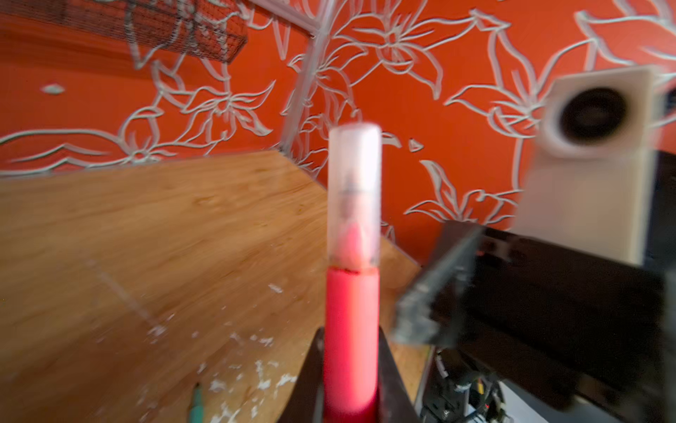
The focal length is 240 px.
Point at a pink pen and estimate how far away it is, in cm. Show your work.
Location: (355, 143)
Endpoints: (327, 272), (379, 273)
Size in the image = √((379 − 327)² + (273 − 272)²) = 52 px
Physical size ≈ 1.4 cm
Depth = focal length × physical size ÷ size in the image = 240 × 1.4 ÷ 52 = 6.5 cm
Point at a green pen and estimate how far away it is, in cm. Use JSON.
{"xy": [195, 406], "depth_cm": 5.7}
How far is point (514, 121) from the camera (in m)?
0.571
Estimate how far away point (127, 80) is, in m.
0.469
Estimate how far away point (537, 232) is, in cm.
12.5
